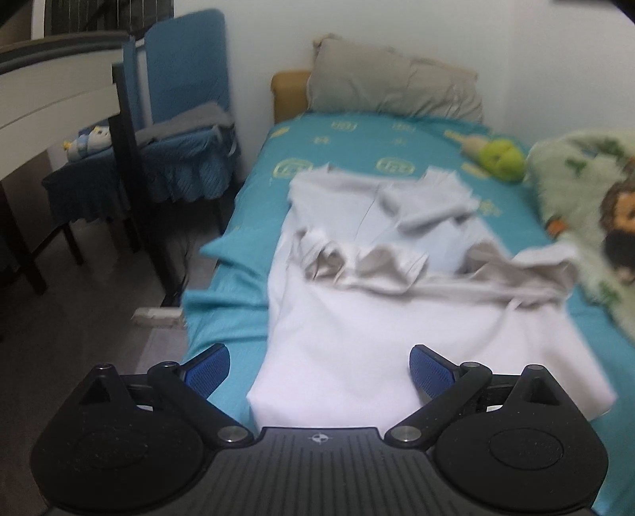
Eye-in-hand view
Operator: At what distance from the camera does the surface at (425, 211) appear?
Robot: Around 32.0 cm
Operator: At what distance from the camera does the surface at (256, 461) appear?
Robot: Around 5.1 cm
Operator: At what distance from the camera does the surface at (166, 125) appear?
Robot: Around 86.8 cm
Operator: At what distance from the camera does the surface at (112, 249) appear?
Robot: Around 104.8 cm
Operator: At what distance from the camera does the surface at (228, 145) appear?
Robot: Around 88.3 cm
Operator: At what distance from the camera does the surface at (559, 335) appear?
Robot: Around 18.6 cm
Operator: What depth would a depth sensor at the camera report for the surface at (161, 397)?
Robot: Around 7.5 cm
